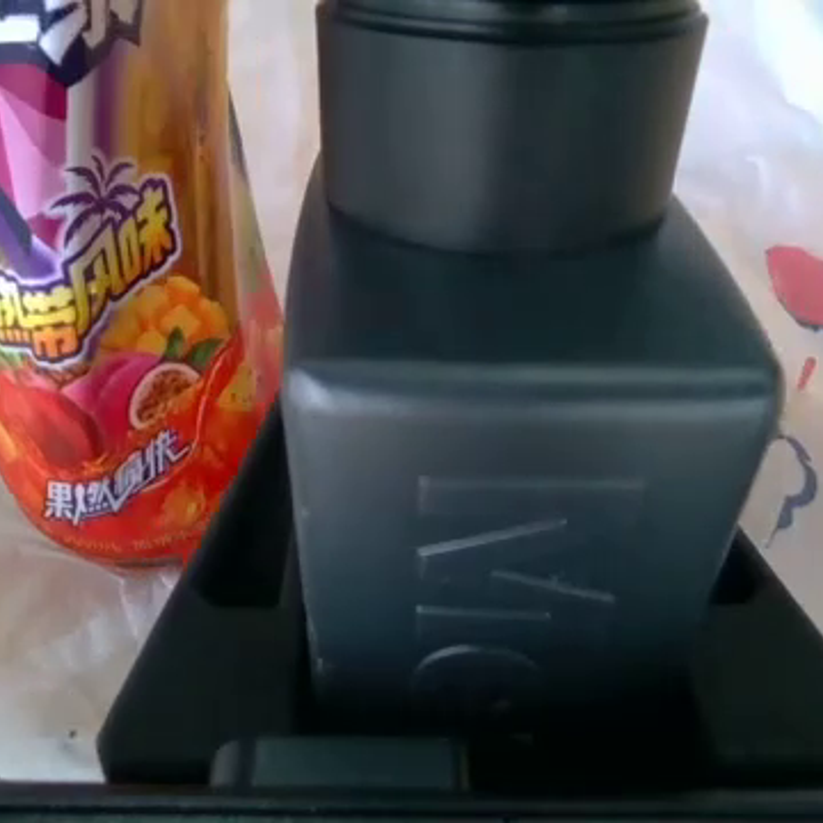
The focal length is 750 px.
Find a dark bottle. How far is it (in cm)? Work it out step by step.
Location: (531, 398)
Edge pixels: (286, 364), (776, 364)
Size in pixels = 776 − 286 = 490 px
Actual size ≈ 3.4 cm
Depth = focal length × actual size ÷ size in pixels = 750 × 3.4 ÷ 490 = 5.2 cm
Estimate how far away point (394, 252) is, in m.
0.061
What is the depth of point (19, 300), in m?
0.107
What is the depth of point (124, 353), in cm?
11.8
